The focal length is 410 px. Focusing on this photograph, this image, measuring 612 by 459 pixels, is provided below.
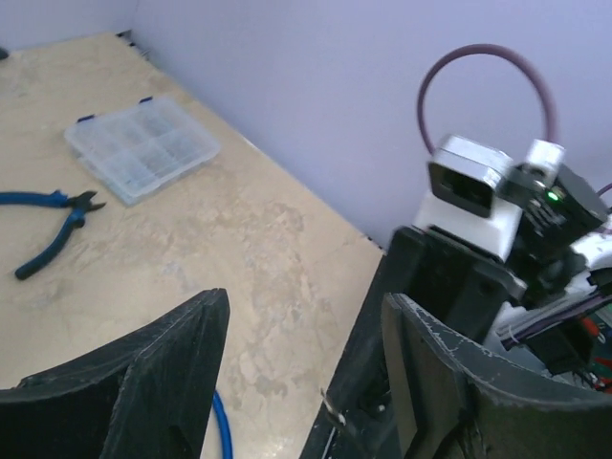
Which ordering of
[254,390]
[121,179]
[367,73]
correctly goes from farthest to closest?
1. [367,73]
2. [121,179]
3. [254,390]

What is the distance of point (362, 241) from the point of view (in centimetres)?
84.8

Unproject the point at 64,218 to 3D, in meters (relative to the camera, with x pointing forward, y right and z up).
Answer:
(0.545, -0.312, 0.014)

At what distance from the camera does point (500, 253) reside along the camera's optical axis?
23.8 cm

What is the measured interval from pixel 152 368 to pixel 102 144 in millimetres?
592

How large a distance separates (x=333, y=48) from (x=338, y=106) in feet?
0.34

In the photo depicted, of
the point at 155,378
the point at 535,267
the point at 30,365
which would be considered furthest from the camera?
the point at 30,365

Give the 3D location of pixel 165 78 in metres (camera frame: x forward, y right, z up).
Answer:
(0.823, -0.275, 0.297)

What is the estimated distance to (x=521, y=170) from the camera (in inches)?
8.87

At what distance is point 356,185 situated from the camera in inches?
33.72

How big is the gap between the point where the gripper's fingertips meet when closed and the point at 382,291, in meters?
0.12

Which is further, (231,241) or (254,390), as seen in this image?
(231,241)

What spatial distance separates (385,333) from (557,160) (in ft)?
0.55

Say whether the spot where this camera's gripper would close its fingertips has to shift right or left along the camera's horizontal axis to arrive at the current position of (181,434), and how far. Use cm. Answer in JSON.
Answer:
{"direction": "left", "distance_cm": 3.0}

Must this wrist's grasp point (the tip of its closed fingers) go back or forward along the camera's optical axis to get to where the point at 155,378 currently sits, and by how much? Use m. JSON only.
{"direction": "back", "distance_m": 0.062}

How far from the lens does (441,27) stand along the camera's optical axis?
640mm

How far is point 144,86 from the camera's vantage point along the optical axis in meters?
0.78

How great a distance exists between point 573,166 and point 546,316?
0.30 m

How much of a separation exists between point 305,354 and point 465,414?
1.873 ft

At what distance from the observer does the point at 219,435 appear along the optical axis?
0.48 m

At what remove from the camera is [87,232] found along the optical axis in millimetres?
550

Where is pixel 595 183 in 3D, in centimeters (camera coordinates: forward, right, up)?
(66.3, 48.4, 7.8)

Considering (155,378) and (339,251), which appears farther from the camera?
(339,251)

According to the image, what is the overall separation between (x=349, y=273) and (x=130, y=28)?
681 millimetres

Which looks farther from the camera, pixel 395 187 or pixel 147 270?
pixel 395 187

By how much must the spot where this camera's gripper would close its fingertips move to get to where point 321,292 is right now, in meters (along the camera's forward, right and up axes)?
(0.557, 0.028, -0.082)

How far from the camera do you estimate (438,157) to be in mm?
232
